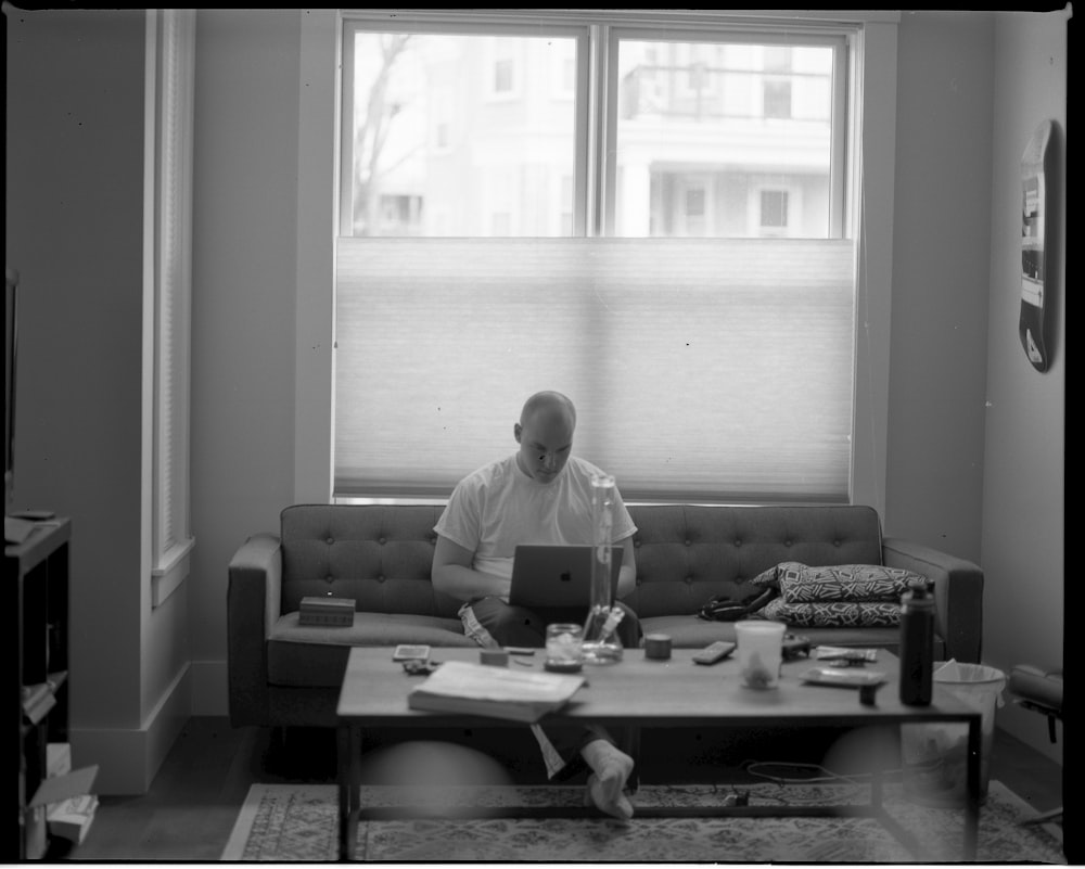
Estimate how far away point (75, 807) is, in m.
2.80
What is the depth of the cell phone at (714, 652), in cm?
292.4
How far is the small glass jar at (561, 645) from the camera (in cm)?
284.4
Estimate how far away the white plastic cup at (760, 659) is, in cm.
266.8
